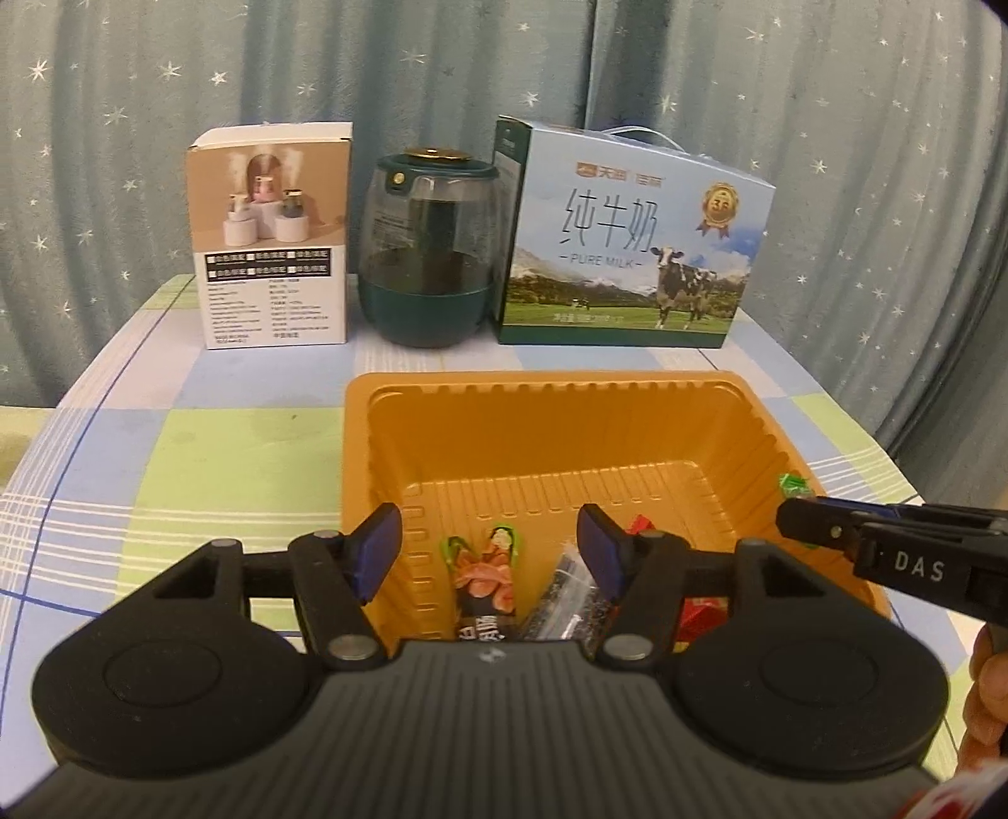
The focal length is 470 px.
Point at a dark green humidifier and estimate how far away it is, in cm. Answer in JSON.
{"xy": [428, 237], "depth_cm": 34.7}
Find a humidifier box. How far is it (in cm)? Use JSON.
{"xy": [264, 189], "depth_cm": 30.4}
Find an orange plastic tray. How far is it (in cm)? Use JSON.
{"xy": [467, 450], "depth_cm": 28.0}
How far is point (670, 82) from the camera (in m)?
0.454
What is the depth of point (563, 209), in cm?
36.9
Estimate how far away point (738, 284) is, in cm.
45.1
